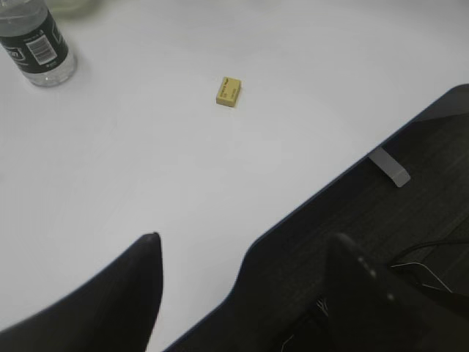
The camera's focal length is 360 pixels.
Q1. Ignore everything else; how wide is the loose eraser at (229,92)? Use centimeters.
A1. around 2.2 centimeters

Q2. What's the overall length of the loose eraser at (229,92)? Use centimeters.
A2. around 3.4 centimeters

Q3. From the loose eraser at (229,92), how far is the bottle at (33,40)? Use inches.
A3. around 7.8 inches

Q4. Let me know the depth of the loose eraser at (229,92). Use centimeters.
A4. around 40.1 centimeters

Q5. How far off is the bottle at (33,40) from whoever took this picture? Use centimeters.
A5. around 34.7 centimeters

